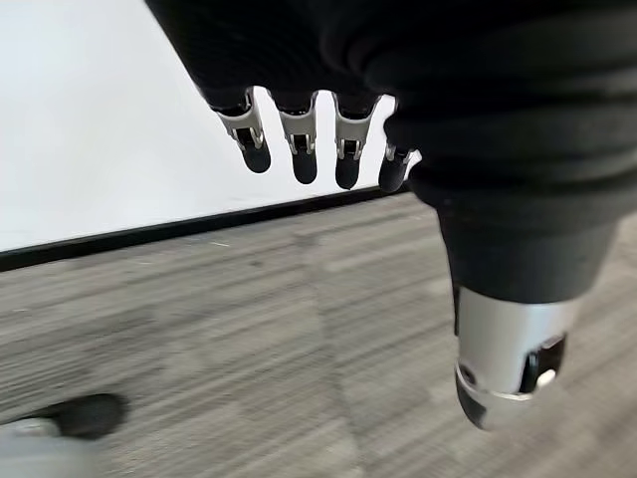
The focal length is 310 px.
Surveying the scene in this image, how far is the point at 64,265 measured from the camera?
528 millimetres

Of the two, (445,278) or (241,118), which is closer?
(241,118)

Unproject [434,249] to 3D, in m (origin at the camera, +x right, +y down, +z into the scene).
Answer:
(0.247, -0.014, 0.703)

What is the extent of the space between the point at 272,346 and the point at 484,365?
1.694 feet

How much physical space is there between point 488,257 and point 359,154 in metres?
0.122

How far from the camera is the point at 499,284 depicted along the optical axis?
0.064 meters

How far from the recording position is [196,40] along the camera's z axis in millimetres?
67

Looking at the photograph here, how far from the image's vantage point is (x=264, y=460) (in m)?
0.491

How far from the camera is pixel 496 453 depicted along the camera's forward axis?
0.567 meters

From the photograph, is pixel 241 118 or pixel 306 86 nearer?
pixel 306 86

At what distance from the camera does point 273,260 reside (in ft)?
2.015

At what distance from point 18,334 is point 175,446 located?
0.979ft

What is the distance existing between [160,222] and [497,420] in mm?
596

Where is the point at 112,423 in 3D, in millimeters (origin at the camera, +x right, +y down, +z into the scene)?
(-320, 254, 471)

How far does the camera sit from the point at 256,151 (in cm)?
16.2

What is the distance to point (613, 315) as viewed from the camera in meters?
0.741

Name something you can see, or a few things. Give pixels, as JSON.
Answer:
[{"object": "grey striped carpet", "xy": [198, 349]}]

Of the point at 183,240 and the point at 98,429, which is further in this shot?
the point at 183,240
